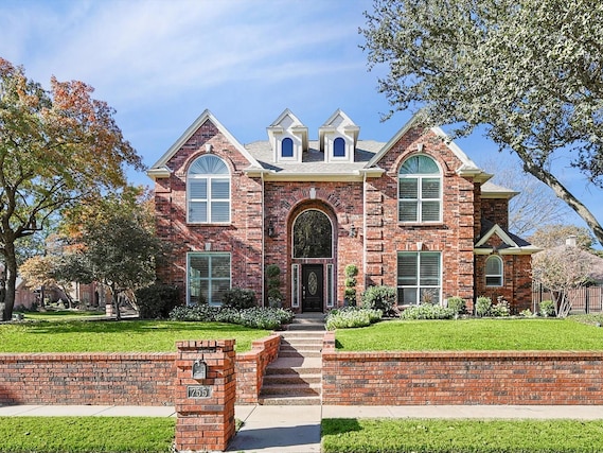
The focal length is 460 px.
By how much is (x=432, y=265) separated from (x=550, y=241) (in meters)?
23.0

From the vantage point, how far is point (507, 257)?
770 inches

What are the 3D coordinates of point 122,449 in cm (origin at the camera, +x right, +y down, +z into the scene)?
(-241, 299, 622)

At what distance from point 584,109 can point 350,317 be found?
29.3 ft

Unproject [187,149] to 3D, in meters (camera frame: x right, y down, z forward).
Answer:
(-4.69, -3.17, 18.95)

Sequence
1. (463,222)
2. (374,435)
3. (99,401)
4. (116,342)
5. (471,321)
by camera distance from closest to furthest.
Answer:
(374,435)
(99,401)
(116,342)
(471,321)
(463,222)

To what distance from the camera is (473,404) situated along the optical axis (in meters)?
8.82

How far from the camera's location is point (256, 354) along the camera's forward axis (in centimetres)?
918

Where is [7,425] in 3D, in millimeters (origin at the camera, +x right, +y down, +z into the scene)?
(-4559, 3094, 7196)

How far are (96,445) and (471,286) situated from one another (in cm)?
1561

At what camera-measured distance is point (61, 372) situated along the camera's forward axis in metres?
8.89

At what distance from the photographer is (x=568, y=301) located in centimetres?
2710

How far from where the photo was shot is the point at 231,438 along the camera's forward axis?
6781 millimetres

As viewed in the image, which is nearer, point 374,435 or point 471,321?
point 374,435

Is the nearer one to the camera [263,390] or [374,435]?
[374,435]

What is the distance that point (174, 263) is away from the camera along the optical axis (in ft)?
61.5

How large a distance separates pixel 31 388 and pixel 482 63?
536 inches

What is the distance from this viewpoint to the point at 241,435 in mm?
7011

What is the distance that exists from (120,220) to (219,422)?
1277 cm

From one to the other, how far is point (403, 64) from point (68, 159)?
12.2 metres

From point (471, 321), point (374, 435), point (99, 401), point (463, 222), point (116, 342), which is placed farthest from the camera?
point (463, 222)

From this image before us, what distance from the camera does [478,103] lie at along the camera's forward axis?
13794 mm

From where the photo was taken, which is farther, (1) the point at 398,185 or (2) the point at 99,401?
(1) the point at 398,185
